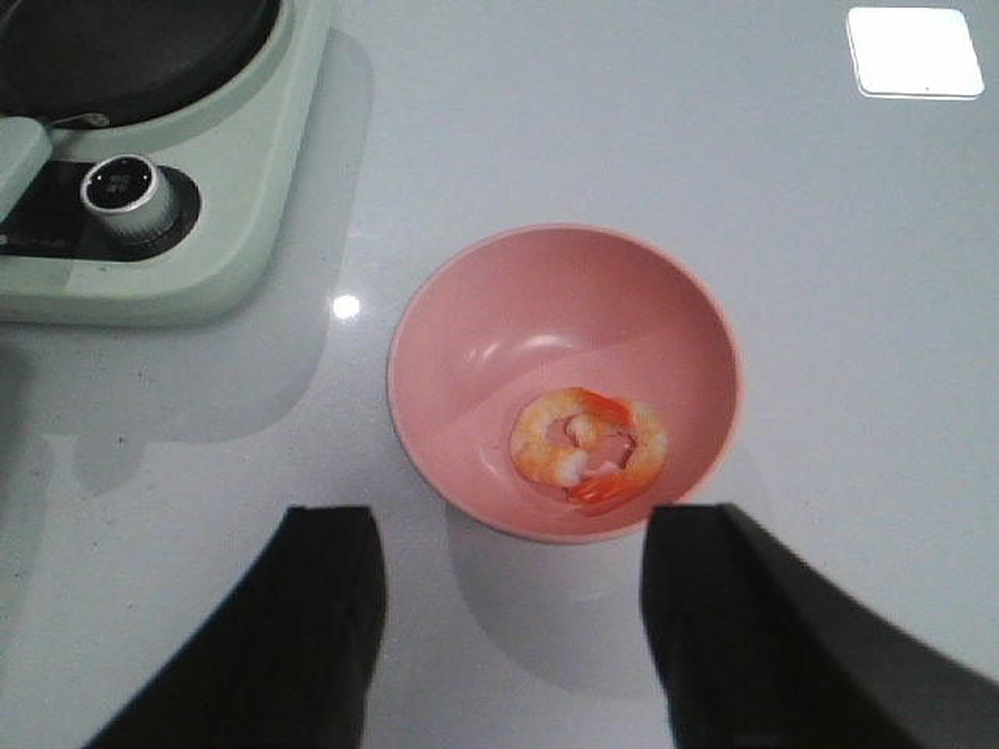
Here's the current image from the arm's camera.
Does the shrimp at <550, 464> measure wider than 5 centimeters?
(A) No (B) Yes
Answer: A
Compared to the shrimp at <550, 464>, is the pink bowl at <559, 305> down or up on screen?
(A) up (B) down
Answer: A
